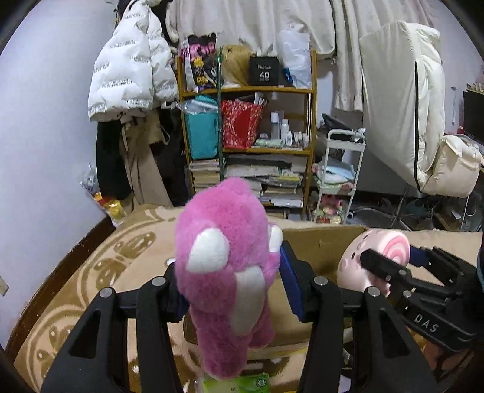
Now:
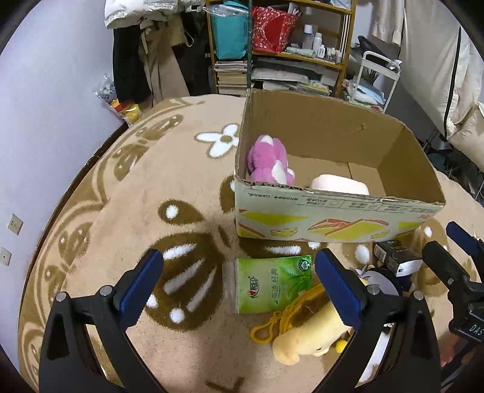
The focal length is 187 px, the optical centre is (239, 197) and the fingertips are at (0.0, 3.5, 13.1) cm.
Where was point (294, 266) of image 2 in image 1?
[252, 384]
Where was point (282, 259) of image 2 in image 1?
[242, 379]
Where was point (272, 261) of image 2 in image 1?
[232, 381]
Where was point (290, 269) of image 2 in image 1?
[248, 387]
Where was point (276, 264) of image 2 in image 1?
[235, 384]
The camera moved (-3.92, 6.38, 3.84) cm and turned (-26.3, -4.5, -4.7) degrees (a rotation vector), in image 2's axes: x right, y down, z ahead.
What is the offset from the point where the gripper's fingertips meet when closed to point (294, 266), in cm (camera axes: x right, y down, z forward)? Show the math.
In image 1: (252, 384)
Lens distortion: too large to triangulate
Estimated depth ≈ 16.3 cm
Right of the camera ≈ 5.2 cm
Down from the camera ≈ 6.6 cm
Offset = (right, down, depth) - fingertips = (5.2, 6.6, 16.3) - (0.0, 3.5, 13.1) = (5.2, 3.1, 3.2) cm
Between the fingers? no
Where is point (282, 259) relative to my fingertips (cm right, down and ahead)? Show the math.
In image 1: (242, 379)
Lens distortion: too large to triangulate
Estimated depth ≈ 16.7 cm
Right of the camera ≈ 4.1 cm
Down from the camera ≈ 5.9 cm
Offset = (right, down, depth) - fingertips = (4.1, 5.9, 16.7) - (0.0, 3.5, 13.1) = (4.1, 2.4, 3.6) cm
Between the fingers? no
